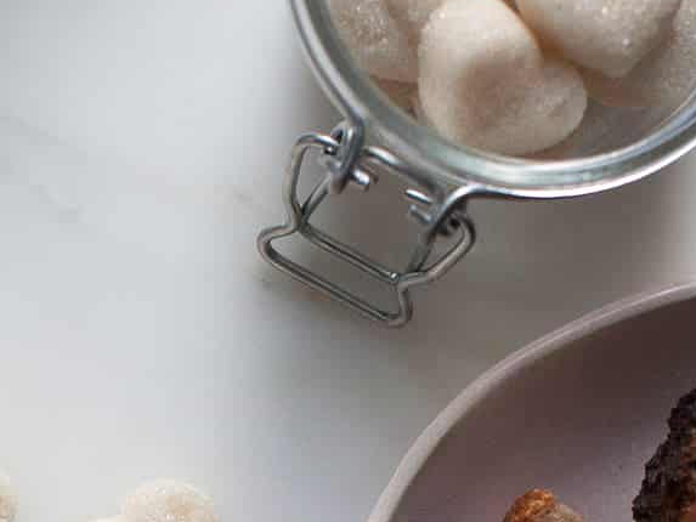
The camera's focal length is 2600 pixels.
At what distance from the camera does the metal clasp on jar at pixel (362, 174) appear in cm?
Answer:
47.4 cm.
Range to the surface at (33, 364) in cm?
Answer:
49.1 cm.
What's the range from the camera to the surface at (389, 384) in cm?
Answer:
49.0 cm.
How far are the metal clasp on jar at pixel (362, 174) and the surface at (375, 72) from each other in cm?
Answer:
2.8 cm.
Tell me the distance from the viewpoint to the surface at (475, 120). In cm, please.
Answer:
43.6 cm.
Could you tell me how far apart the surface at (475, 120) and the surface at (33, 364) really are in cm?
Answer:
10.1 cm.
